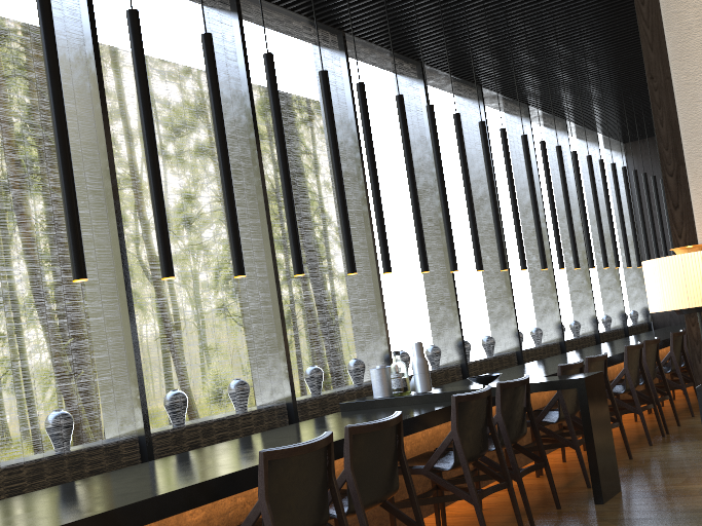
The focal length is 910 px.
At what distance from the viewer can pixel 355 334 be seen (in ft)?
26.9

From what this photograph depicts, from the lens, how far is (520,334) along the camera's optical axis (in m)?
10.8

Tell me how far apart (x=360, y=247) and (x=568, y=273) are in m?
5.29

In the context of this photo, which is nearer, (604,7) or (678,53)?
(678,53)

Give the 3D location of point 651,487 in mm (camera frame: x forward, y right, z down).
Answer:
(5598, 1880, 1406)

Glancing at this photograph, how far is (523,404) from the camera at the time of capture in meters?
5.40

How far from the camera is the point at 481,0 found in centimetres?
794

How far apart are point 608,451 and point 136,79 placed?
3.52m

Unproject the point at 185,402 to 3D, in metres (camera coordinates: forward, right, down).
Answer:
(5.93, -1.08, 0.91)

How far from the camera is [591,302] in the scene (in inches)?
516

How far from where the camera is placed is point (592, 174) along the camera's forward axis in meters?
10.0

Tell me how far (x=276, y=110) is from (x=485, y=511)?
276 cm

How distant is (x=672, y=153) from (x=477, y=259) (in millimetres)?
3255

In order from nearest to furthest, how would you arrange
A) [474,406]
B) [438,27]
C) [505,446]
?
[474,406]
[505,446]
[438,27]

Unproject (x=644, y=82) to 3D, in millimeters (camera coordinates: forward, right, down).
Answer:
(11735, 3787, -2319)

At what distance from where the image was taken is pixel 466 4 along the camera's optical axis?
8005mm

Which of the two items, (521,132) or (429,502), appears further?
(521,132)

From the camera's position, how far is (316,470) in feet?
11.6

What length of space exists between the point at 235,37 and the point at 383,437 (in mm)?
4046

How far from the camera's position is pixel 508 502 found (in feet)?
19.0

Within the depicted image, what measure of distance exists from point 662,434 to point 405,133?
11.3 feet

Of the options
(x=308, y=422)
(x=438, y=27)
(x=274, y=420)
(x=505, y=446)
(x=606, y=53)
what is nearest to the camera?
(x=505, y=446)

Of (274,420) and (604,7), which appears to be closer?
(274,420)
